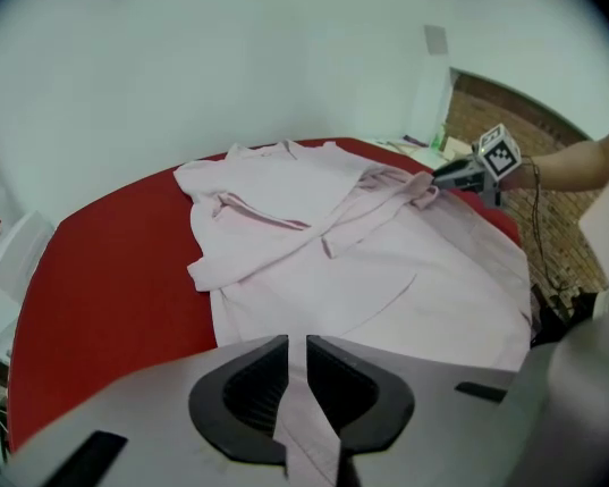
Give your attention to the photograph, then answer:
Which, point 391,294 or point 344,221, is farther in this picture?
point 344,221

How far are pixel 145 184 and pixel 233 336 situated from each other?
0.46m

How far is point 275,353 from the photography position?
81 mm

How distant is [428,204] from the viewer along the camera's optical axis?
30.4 cm

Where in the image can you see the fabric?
(307,444)

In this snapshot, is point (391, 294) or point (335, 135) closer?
point (391, 294)

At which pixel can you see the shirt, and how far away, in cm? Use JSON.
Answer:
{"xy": [358, 262], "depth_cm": 18.1}

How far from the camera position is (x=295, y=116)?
560 mm

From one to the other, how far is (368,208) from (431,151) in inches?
41.89

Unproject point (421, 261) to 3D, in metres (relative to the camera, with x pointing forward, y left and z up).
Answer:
(0.190, -0.144, -0.021)

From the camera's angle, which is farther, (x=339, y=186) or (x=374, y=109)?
(x=374, y=109)

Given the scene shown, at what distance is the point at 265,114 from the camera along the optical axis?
0.49 m

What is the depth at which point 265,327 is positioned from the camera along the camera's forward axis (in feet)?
0.39

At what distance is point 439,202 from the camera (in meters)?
0.32

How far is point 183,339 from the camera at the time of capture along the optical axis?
0.11m

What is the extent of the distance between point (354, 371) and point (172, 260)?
0.21 m

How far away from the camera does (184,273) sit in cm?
15.7

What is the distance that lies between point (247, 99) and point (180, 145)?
0.25 metres

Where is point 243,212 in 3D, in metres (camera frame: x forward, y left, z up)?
(0.217, 0.080, 0.041)
